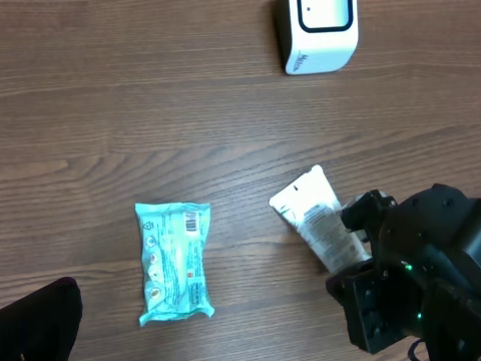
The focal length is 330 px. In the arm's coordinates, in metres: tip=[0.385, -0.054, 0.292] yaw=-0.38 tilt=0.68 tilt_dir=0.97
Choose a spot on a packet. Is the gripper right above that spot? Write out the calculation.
Packet: at (174, 222)
Where the gripper would land: (199, 262)
Error right in the image ≈ -0.030 m
Error up in the image ≈ 0.044 m
Image right, in the arm's axes = (cos(yaw), sin(yaw)) = (cos(-0.38), sin(-0.38)) = (0.929, -0.371)
Image up, in the arm's axes = (-sin(yaw), cos(yaw)) = (0.371, 0.929)
Move = error right × image right + error up × image up = -0.030 × (0.929, -0.371) + 0.044 × (0.371, 0.929) = (-0.012, 0.052) m
New position = tip + move = (0.385, -0.054) + (-0.012, 0.052) = (0.373, -0.002) m
Distance to move = √((-0.012)² + 0.052²) = 0.053 m
Lined up (within 0.02 m)? 0.053 ≥ 0.02, so no
